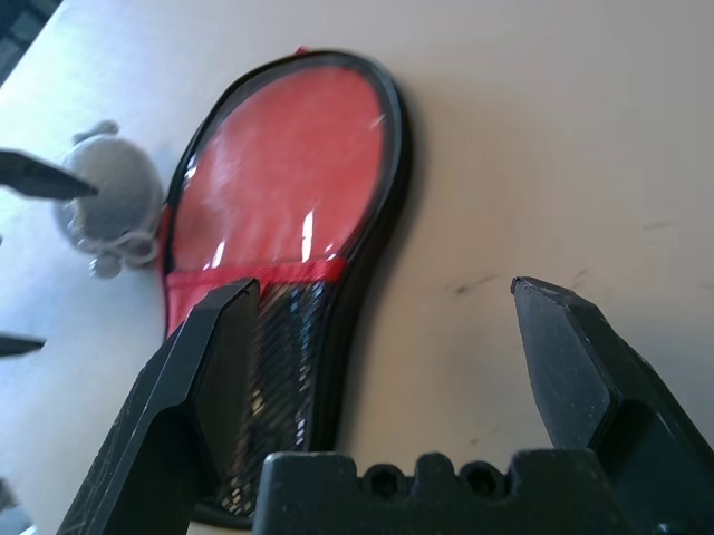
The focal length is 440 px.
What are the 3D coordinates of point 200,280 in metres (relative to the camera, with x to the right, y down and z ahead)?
(-0.095, 0.008, 0.276)

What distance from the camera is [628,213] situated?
0.188 meters

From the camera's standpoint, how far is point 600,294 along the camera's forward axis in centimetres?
18.1

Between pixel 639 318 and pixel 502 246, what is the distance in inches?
2.49

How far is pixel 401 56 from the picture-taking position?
0.292 metres

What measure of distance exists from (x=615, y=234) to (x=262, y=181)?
205 millimetres

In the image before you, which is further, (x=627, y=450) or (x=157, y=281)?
(x=157, y=281)

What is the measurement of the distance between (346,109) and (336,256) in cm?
11.0

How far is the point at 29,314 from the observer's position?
0.364m

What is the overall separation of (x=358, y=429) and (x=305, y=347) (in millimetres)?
46

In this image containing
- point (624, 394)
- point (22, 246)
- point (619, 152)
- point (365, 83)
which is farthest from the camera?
point (22, 246)

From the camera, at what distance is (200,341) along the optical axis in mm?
92

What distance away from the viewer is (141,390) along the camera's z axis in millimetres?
80

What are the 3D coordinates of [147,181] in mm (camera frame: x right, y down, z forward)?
(-146, -62, 315)

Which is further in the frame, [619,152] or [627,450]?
[619,152]

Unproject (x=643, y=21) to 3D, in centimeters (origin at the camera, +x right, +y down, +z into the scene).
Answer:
(14.8, -12.5, 22.1)

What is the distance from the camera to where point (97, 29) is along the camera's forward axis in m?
0.580

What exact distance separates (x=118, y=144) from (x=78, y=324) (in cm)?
13.8

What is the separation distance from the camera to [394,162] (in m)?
0.244

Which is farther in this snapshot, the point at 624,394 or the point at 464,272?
the point at 464,272

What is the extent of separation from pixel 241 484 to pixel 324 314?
8.7cm

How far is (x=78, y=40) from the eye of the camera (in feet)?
1.964

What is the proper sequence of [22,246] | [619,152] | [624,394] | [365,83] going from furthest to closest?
[22,246] > [365,83] > [619,152] > [624,394]
